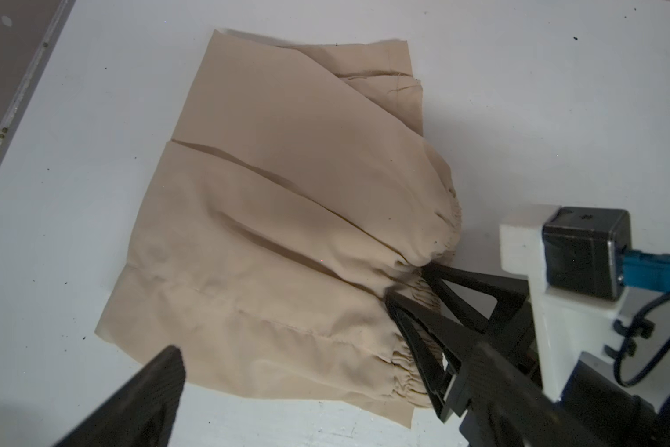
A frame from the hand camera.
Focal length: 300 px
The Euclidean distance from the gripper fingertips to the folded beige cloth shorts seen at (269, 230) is 16.6 cm.
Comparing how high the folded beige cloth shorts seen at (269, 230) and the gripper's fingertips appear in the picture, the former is higher.
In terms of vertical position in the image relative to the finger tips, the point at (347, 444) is further down.
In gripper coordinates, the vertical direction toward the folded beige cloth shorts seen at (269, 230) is down.
